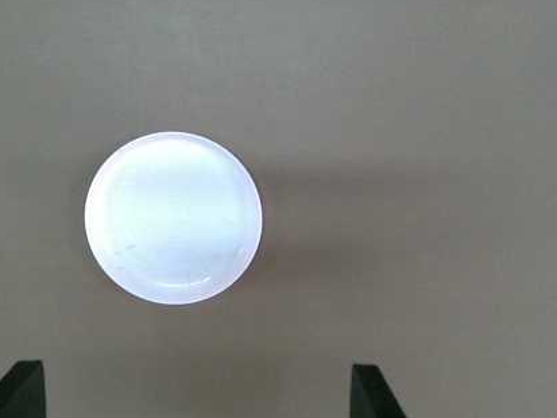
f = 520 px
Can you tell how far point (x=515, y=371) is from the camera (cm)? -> 62.6
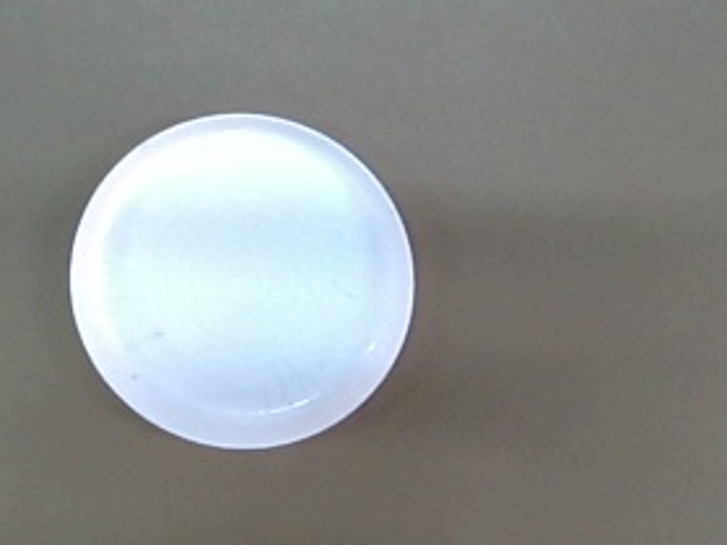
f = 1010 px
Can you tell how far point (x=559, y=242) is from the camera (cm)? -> 56.0
